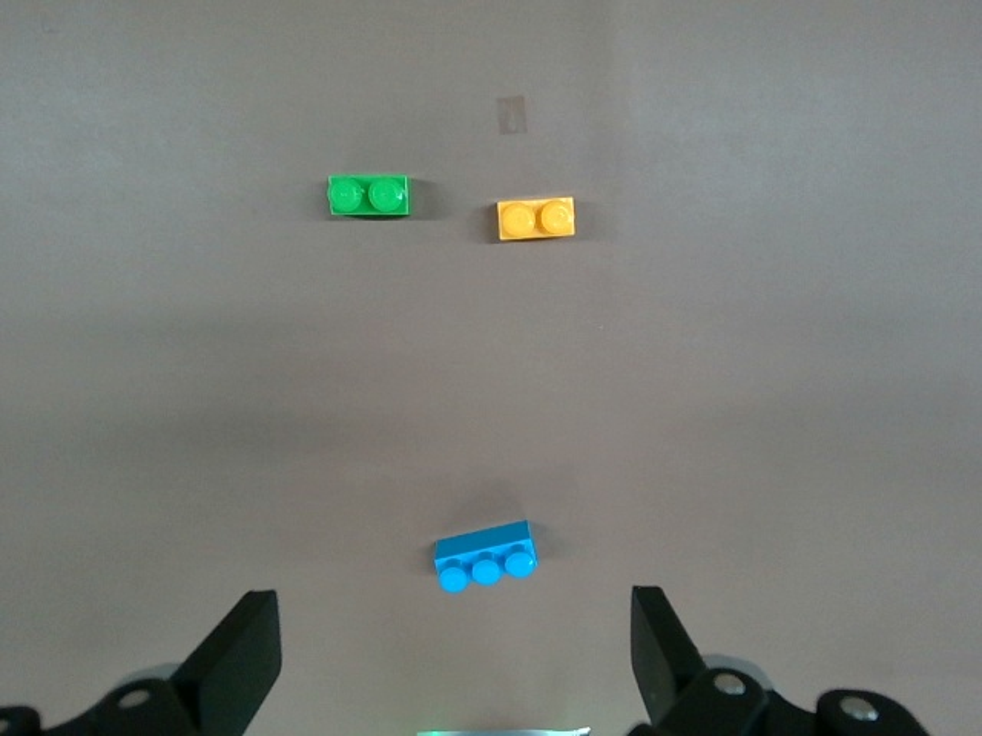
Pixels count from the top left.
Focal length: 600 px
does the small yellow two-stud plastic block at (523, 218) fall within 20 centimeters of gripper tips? nope
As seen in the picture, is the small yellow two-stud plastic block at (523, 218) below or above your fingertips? above
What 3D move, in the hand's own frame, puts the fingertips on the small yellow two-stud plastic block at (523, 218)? 3.3 centimeters right / 16.1 centimeters up / 33.4 centimeters forward
